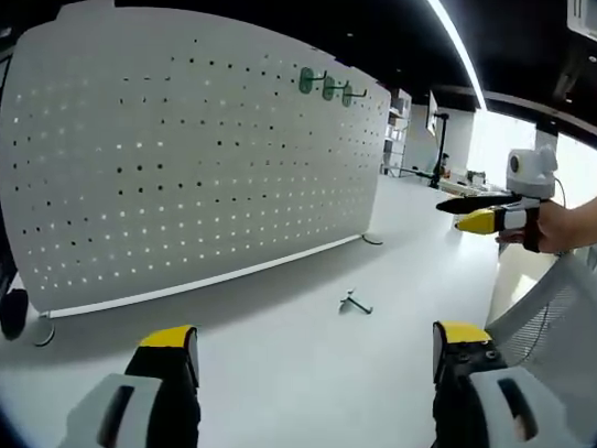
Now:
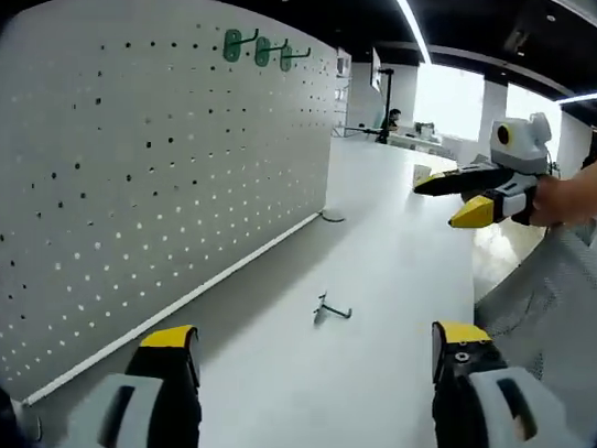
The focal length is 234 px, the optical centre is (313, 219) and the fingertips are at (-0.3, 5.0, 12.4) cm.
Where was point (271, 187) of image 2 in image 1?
[315, 202]
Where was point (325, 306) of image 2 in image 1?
[351, 300]
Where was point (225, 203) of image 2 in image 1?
[272, 204]
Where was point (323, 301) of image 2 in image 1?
[350, 295]
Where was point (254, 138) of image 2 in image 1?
[308, 157]
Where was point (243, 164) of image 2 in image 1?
[294, 177]
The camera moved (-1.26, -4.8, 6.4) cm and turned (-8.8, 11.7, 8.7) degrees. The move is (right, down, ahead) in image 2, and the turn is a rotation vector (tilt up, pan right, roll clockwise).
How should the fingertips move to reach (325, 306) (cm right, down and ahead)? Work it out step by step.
Match in image 1: (351, 300)
Lens distortion: small
Without the rotation = (351, 300) rotated by (8.8, -11.7, -8.7) degrees = (311, 258)
Disparity in y = 258 − 306 = -48 px
Pixels from centre = 258 − 219 = 39 px
Depth = (focal length × move down − pixels from centre × move ahead) / disparity = (234 × (-4.8) − 39 × 6.4) / (-48) = (-1123.2 − 249.6) / (-48) = -1372.8 / (-48) = 28.6 cm
Right of the camera ≈ 1.6 cm
Down from the camera ≈ 11.2 cm
Offset = (right, down, depth) − fingertips = (1.6, 11.2, 28.6) − (-0.3, 5.0, 12.4) = (1.9, 6.2, 16.2) cm
Between the fingers? no
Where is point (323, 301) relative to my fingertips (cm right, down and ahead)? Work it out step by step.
Match in image 1: (350, 295)
Lens distortion: small
Without the rotation = (350, 295) rotated by (8.8, -11.7, -8.7) degrees = (309, 254)
Disparity in y = 254 − 301 = -47 px
Pixels from centre = 254 − 219 = 35 px
Depth = (focal length × move down − pixels from centre × move ahead) / disparity = (234 × (-4.8) − 35 × 6.4) / (-47) = (-1123.2 − 224) / (-47) = -1347.2 / (-47) = 28.7 cm
Right of the camera ≈ 1.3 cm
Down from the camera ≈ 10.5 cm
Offset = (right, down, depth) − fingertips = (1.3, 10.5, 28.7) − (-0.3, 5.0, 12.4) = (1.6, 5.5, 16.3) cm
Between the fingers? no
